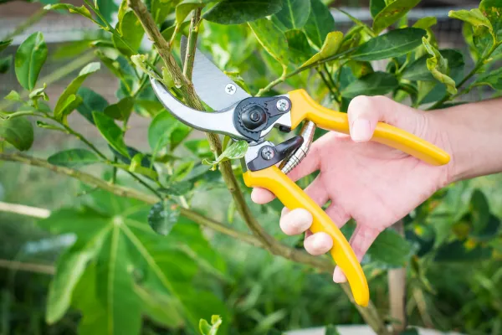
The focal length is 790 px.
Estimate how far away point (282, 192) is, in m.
0.53
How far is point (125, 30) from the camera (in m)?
0.49
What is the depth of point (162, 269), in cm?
80.5
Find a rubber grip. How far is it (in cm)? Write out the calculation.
Location: (379, 135)
Endpoints: (292, 103), (449, 158)
Apparent size = √((449 − 292)² + (158 − 103)²) = 166 px
Real size ≈ 11.3 cm
Depth = focal length × real size ÷ apparent size = 790 × 11.3 ÷ 166 = 53.8 cm
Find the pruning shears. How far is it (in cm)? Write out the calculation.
Location: (289, 152)
Endpoints: (151, 79), (366, 283)
Apparent size = √((366 − 151)² + (283 − 79)²) = 296 px
Real size ≈ 19.9 cm
Depth = focal length × real size ÷ apparent size = 790 × 19.9 ÷ 296 = 53.1 cm
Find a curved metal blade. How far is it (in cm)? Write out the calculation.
Location: (197, 115)
Endpoints: (151, 86), (243, 137)
Apparent size = √((243 − 151)² + (137 − 86)²) = 105 px
Real size ≈ 6.5 cm
Depth = focal length × real size ÷ apparent size = 790 × 6.5 ÷ 105 = 48.9 cm
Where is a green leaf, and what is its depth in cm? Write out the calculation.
Location: (132, 265)
Endpoints: (40, 224), (226, 310)
Apparent size = √((226 − 40)² + (310 − 224)²) = 205 px
Real size ≈ 21.0 cm
Depth = focal length × real size ÷ apparent size = 790 × 21.0 ÷ 205 = 80.9 cm
